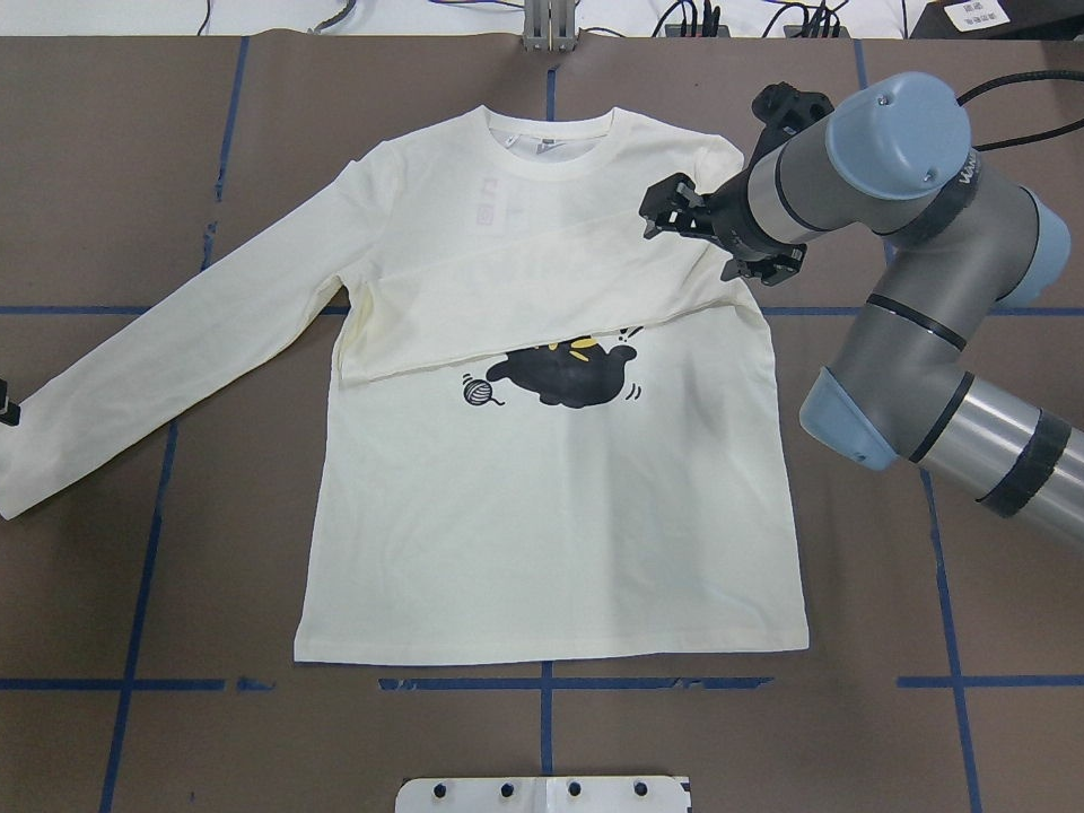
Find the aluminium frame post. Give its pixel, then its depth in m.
(550, 27), 0.995 m
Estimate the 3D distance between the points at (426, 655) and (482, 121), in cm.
63.8
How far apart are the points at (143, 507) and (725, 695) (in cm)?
61.8
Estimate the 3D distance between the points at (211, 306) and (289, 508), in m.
0.258
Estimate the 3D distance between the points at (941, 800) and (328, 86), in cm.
105.5
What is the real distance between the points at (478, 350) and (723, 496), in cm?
30.8
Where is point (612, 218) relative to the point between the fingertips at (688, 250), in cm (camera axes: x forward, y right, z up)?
15.1, -6.7, 6.7
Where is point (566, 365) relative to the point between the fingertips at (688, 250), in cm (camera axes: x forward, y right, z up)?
8.9, -12.2, -11.0
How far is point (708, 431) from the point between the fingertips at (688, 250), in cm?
19.5
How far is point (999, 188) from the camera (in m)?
0.524
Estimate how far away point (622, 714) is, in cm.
75.0
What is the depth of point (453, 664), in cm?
76.3
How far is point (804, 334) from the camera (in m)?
0.893
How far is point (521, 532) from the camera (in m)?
0.811
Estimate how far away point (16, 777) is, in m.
0.719
